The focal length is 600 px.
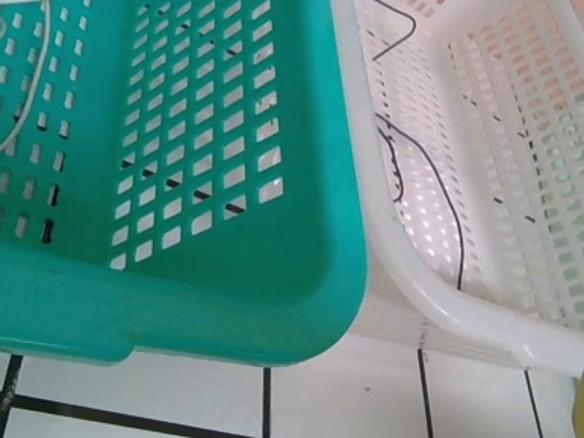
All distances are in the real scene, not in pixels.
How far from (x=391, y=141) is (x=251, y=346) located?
28.1 centimetres

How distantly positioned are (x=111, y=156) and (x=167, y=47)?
0.049 metres

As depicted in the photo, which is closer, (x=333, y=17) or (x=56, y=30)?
(x=333, y=17)

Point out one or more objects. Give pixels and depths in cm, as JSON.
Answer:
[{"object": "teal basket", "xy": [96, 307], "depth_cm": 10.2}]

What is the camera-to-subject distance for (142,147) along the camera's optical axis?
22.0 centimetres

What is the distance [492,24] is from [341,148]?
35.4cm

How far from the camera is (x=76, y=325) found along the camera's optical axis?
0.100 meters

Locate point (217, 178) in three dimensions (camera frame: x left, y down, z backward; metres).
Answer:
(0.023, -0.013, -0.185)

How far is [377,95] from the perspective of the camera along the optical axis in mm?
395

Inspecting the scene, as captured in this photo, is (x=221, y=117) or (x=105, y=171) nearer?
(x=221, y=117)

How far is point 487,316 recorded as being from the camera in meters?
0.180

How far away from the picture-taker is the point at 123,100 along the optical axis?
0.243 meters

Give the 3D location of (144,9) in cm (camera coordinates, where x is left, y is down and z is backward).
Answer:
(6.7, -9.6, -26.5)

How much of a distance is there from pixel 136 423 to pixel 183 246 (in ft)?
0.226

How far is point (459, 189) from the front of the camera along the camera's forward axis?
415 millimetres

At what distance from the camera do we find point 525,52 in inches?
17.29

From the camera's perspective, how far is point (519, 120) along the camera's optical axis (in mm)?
427

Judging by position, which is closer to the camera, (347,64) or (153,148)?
(347,64)
